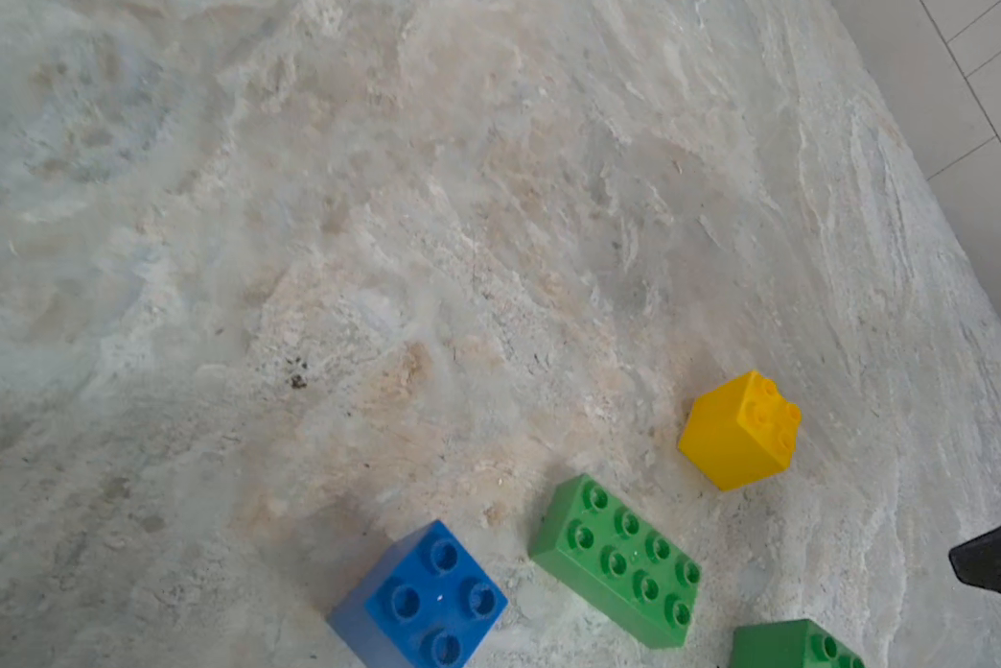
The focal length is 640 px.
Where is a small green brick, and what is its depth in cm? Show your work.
Pixel: (598, 547)
Opposite edges: (549, 509), (691, 617)
Size in pixels = √((691 - 549)² + (617 - 509)²) = 178 px
Physical size ≈ 6.5 cm
Depth = focal length · physical size / size in pixels = 640 · 6.5 / 178 = 23.4 cm
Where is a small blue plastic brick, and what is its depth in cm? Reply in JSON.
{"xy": [413, 619], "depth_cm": 16.4}
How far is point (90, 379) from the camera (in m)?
0.18
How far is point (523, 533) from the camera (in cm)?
23.5
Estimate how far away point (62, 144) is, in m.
0.20
